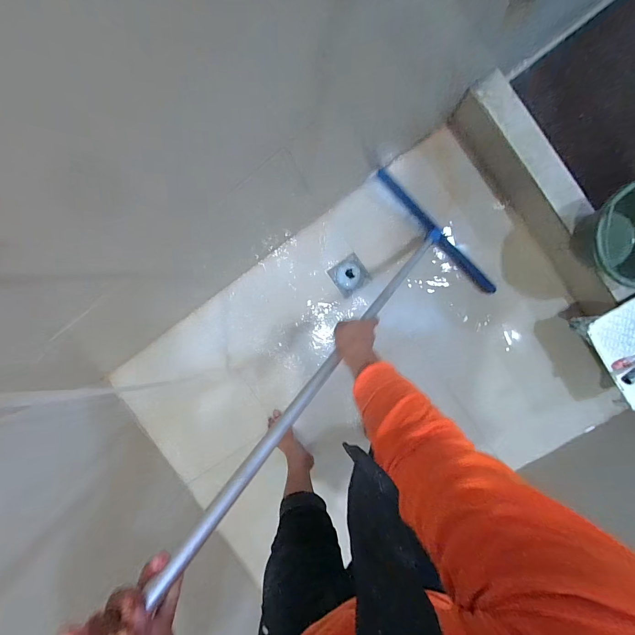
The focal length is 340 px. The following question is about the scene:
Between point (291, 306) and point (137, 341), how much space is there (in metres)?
0.605

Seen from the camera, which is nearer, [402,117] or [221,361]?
[402,117]

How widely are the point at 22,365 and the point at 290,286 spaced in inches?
34.48

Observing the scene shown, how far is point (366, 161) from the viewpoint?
45.17 inches

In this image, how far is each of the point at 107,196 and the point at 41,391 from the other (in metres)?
0.662

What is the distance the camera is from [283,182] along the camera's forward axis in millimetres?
1148

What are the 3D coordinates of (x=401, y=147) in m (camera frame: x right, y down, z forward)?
(0.279, -0.563, 1.125)

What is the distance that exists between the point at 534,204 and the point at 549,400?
0.718 m

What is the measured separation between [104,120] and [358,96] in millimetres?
749

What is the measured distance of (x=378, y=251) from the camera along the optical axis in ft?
3.927

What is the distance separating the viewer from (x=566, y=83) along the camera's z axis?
117.0 cm

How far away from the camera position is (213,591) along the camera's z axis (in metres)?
1.254

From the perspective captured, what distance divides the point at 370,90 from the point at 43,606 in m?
1.785

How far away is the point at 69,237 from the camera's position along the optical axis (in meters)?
1.053

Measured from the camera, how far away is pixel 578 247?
100.6 cm

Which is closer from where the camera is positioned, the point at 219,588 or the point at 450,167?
the point at 450,167

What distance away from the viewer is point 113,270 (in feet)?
3.802

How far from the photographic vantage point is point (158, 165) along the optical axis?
1.055 m

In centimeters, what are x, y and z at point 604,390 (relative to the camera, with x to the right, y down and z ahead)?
(93.9, 23.9, 111.0)

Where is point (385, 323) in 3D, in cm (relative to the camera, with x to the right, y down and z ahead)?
(25.9, 2.2, 128.3)

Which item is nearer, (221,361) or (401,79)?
(401,79)
